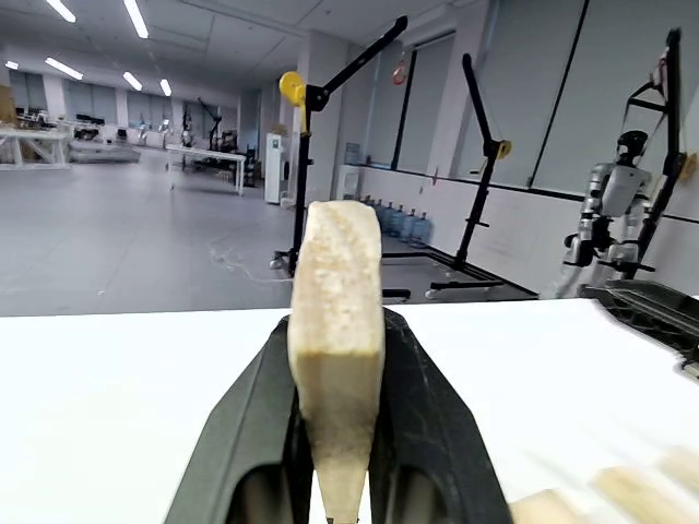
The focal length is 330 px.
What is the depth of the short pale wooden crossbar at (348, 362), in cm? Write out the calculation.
True span ≈ 1.6 cm
Edge pixels: (289, 362), (383, 362)
Apparent span = 383 − 289 = 94 px
Depth = focal length × true span ÷ apparent span = 330 × 1.6 ÷ 94 = 5.6 cm
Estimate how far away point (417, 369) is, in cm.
6.7
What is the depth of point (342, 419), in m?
0.061
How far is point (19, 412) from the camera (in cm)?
27.9
